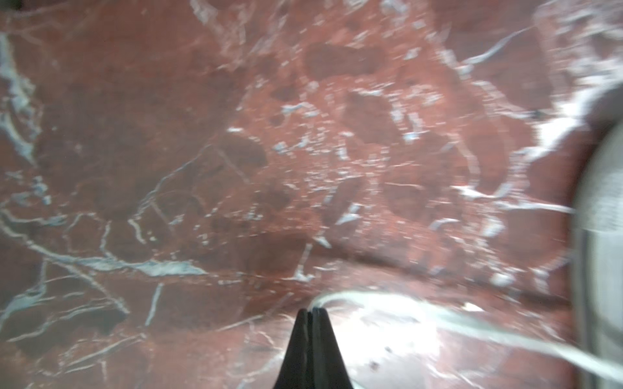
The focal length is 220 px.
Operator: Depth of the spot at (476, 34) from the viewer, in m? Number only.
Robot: 0.144
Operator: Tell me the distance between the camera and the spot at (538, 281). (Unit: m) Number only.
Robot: 0.141
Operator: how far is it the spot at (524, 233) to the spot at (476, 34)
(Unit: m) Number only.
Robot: 0.127
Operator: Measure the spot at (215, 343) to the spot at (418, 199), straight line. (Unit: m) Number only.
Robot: 0.141
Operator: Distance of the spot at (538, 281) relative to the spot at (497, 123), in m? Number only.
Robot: 0.100
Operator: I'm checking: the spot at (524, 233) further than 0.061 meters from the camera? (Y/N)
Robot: Y
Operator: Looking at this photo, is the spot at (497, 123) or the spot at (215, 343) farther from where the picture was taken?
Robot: spot at (497, 123)
